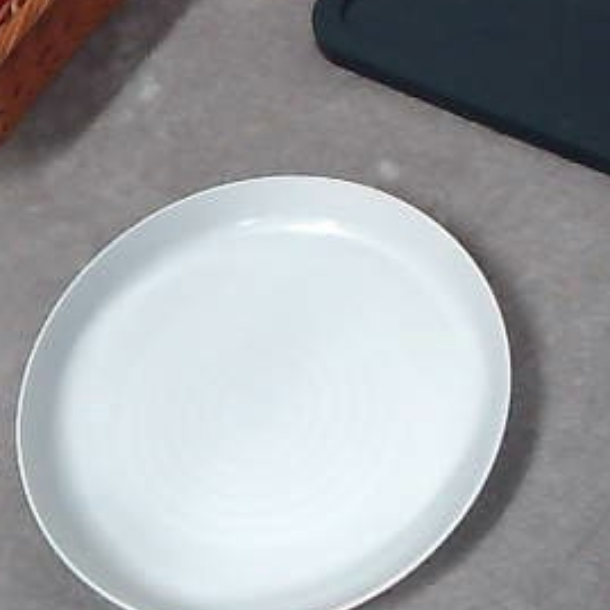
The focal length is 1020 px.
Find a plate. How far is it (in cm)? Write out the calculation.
Pixel: (264, 395)
Edges: (86, 582), (442, 226)
Apparent span = √((442 − 86)² + (582 − 226)²) = 503 px
Actual span ≈ 18.6 cm
Distance = focal length × actual span ÷ apparent span = 1020 × 18.6 ÷ 503 = 37.7 cm
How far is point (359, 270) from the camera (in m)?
0.396
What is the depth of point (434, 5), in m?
0.434
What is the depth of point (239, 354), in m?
0.400
